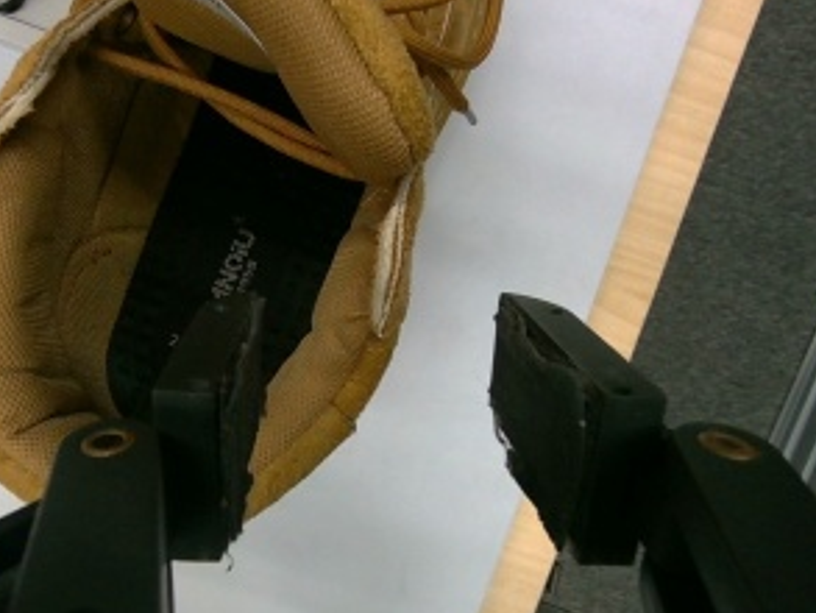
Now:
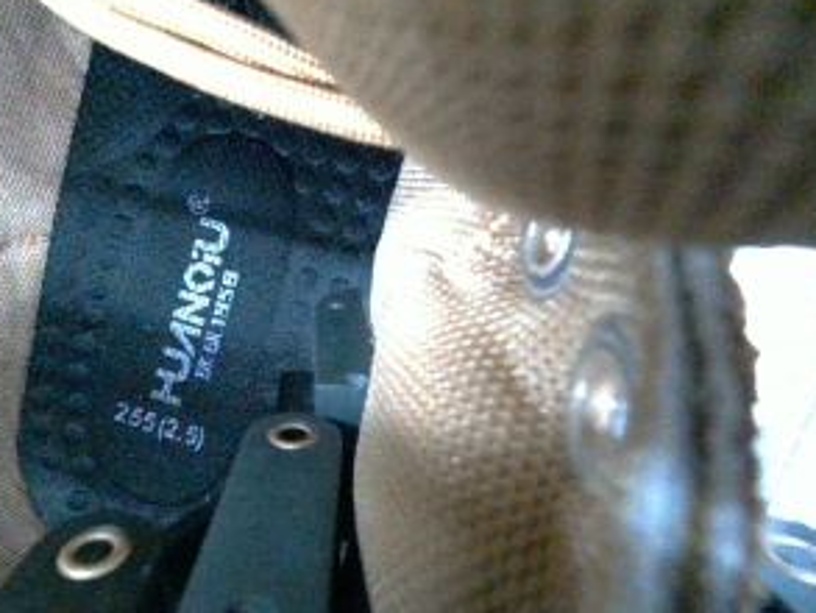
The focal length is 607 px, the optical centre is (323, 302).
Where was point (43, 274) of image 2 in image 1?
[141, 249]
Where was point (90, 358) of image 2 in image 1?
[159, 305]
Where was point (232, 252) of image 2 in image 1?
[255, 249]
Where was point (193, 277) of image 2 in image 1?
[229, 262]
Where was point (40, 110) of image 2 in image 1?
[158, 158]
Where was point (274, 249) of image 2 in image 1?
[280, 250]
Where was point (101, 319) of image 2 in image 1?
[170, 282]
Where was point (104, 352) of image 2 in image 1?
[168, 302]
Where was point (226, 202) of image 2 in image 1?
[255, 220]
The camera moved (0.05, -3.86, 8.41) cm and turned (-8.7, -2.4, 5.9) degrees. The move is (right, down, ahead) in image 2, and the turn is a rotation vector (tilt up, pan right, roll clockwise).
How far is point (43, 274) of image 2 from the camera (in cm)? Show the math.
Match in image 1: (141, 249)
Lens distortion: small
Corrected for the turn = (141, 249) rotated by (8.7, 2.4, -5.9) degrees = (155, 174)
Shift in x = 155 - 43 = 112 px
Pixels from centre = 155 - 323 = -168 px
Depth = (focal length * move right - pixels from centre * move ahead) / shift = (607 * 0.05 - (-168) * 8.41) / 112 = (30.35 - (-1412.88)) / 112 = 1443.23 / 112 = 12.9 cm
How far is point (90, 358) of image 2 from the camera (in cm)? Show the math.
Match in image 1: (159, 305)
Lens distortion: small
Corrected for the turn = (159, 305) rotated by (8.7, 2.4, -5.9) degrees = (181, 228)
Shift in y = 228 - 358 = -130 px
Pixels from centre = 228 - 302 = -74 px
Depth = (focal length * move down - pixels from centre * move ahead) / shift = (607 * (-3.86) - (-74) * 8.41) / (-130) = (-2343.02 - (-622.34)) / (-130) = -1720.68 / (-130) = 13.2 cm
